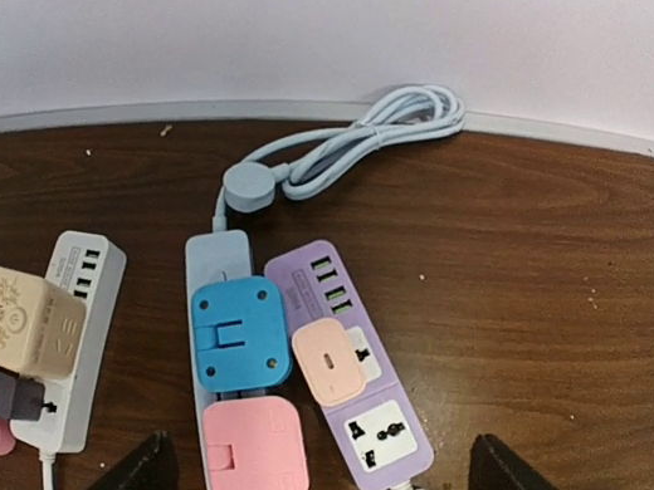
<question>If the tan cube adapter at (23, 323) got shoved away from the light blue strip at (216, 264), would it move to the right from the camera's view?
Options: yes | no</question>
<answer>no</answer>
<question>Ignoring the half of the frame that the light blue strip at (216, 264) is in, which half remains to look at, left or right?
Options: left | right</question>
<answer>right</answer>
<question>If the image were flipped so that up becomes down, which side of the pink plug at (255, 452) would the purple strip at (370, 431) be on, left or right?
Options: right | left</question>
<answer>right</answer>
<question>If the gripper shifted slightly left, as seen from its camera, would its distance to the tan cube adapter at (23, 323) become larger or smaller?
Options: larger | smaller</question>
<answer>smaller</answer>
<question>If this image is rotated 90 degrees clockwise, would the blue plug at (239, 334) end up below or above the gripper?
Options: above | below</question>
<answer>above</answer>
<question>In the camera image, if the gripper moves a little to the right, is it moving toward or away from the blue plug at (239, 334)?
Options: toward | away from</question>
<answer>away from</answer>
